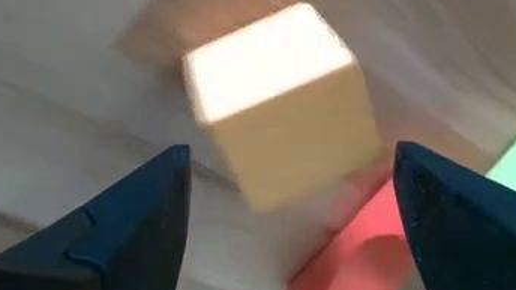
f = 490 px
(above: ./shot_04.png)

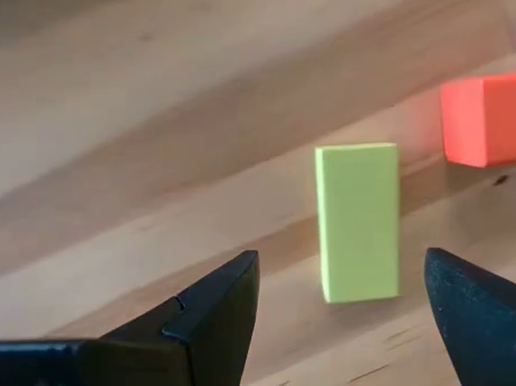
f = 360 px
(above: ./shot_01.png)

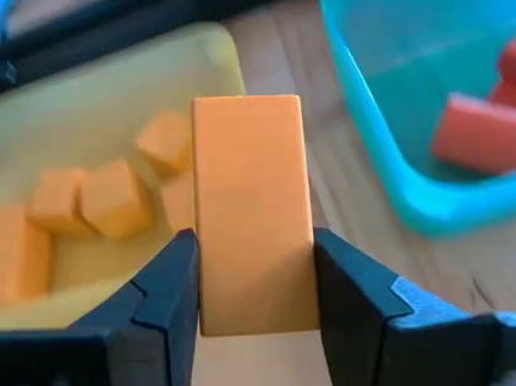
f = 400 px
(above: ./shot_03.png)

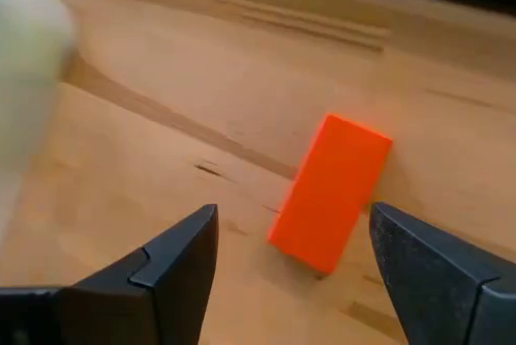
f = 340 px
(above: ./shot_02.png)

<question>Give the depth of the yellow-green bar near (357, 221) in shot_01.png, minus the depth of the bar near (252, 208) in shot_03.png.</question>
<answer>3.7cm</answer>
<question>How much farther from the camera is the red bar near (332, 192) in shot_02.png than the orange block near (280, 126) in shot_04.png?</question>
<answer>4.4cm</answer>
